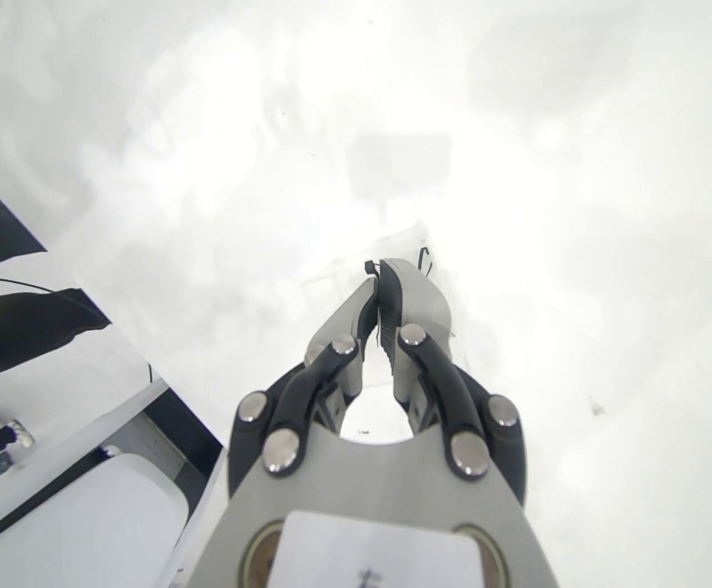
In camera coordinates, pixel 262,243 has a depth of 0.21 m.
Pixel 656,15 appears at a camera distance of 0.12 m.
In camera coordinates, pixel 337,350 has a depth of 0.08 m.
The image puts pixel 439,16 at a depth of 0.14 m.
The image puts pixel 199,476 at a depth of 0.58 m.
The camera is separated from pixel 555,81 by 0.14 m.
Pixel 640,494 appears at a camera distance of 0.21 m.
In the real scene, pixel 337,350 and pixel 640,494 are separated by 0.32 m, point to point.
